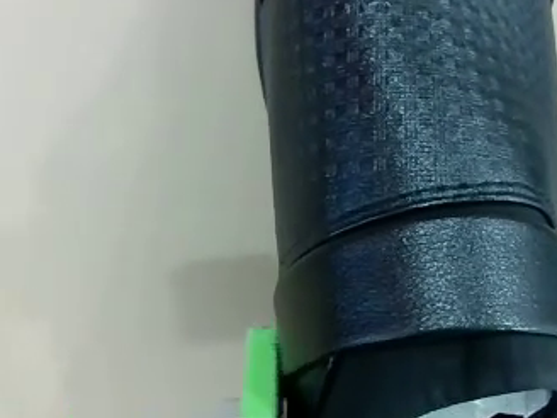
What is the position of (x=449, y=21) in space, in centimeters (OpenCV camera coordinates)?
(3.7, -4.1, 12.7)

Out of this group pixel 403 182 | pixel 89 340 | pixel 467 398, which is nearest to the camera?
pixel 467 398

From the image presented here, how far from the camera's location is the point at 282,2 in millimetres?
141

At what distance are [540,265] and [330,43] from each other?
65mm

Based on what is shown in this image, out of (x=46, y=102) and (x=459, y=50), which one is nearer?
(x=459, y=50)

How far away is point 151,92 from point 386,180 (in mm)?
93

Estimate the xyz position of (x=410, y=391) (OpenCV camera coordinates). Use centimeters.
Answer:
(2.2, 3.1, 10.0)

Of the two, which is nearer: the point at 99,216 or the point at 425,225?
the point at 425,225

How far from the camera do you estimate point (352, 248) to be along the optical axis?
0.371ft

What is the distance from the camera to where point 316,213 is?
124 millimetres

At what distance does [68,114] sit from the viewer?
0.18m

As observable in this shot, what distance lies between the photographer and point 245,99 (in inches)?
7.27

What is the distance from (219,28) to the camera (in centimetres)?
17.8

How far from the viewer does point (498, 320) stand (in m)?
0.10

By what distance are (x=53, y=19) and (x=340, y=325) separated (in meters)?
0.13

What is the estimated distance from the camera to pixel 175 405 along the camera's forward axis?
212 mm

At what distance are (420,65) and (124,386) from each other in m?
0.15

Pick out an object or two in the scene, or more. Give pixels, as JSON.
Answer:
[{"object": "paper stuffing", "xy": [478, 412]}]
